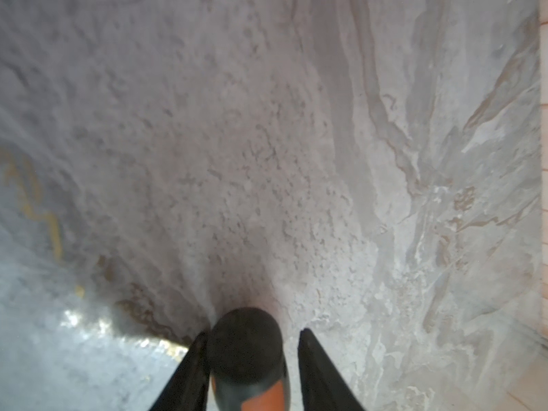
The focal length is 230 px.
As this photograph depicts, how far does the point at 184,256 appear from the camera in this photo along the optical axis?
0.08 meters

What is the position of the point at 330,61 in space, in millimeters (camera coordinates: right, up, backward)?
(18, 45, -80)

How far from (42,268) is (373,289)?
152mm

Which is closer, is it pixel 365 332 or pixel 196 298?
pixel 196 298

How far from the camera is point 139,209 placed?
0.214ft

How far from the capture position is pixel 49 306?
6.1 cm

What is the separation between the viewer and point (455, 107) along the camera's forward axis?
0.12m

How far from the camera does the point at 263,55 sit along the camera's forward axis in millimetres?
69

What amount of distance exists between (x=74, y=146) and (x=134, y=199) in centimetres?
1.8

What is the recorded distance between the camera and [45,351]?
0.210 ft

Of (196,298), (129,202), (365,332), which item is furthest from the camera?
(365,332)

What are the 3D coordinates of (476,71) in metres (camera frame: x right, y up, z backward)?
(0.094, 0.058, -0.119)

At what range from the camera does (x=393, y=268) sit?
0.14m

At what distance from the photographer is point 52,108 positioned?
5.0cm

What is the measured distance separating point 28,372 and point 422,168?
6.91 inches

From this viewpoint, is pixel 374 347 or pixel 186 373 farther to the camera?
pixel 374 347

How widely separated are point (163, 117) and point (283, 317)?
96 millimetres
